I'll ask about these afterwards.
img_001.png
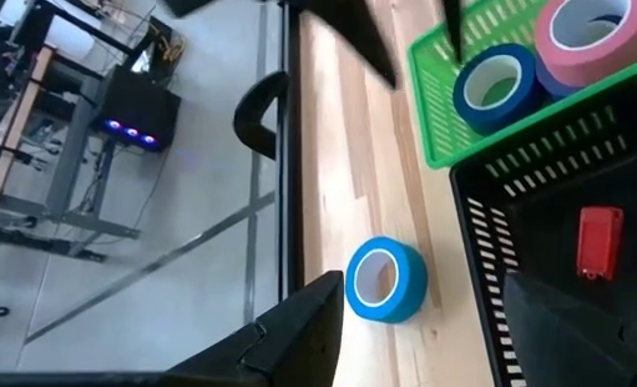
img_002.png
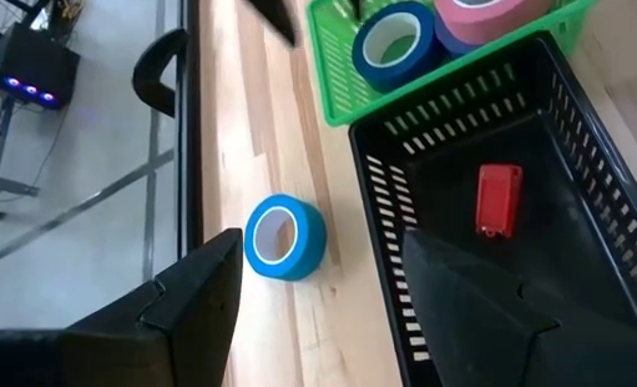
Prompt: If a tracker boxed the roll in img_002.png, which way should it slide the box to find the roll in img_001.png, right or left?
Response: right

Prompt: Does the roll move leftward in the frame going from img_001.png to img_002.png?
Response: yes

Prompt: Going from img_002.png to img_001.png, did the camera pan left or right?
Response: left

